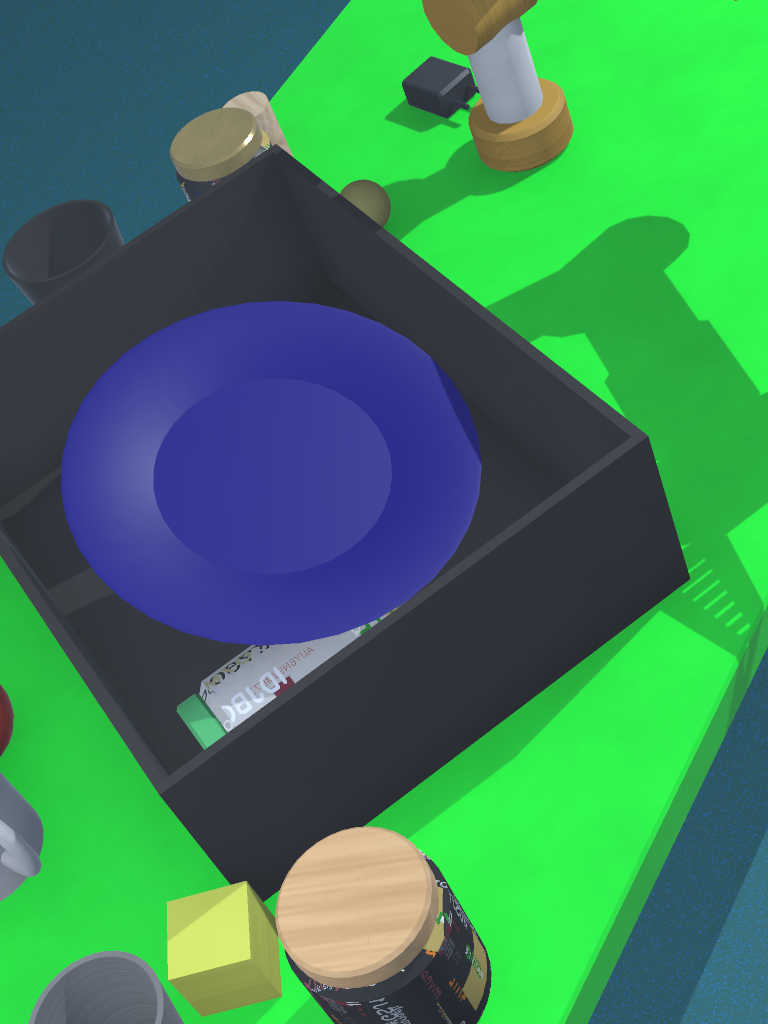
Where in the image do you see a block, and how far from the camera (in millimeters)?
[223, 949], 816 millimeters

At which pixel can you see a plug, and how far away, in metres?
(440, 87), 1.266 metres

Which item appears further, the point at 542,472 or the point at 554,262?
the point at 554,262

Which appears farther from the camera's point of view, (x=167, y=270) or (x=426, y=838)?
(x=167, y=270)

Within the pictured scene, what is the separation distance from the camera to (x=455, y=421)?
943mm

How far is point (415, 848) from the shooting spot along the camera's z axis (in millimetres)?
757

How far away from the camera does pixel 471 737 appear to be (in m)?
0.898

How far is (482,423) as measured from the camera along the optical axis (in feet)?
3.450

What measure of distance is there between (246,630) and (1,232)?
1.940m

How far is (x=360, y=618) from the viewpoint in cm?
87.0

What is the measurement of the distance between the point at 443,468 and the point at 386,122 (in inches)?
18.46

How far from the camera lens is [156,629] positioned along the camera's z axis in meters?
1.025

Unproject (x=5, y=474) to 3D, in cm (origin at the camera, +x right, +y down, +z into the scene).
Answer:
(-25.7, -2.6, 113.3)

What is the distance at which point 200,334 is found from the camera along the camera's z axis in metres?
0.977

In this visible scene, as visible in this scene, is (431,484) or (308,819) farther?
(431,484)

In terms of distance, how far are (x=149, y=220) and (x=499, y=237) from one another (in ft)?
4.832

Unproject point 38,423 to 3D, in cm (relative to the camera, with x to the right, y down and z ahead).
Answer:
(-23.3, -6.0, 112.5)

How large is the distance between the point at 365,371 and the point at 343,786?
24.7 cm

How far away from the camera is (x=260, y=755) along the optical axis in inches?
32.08
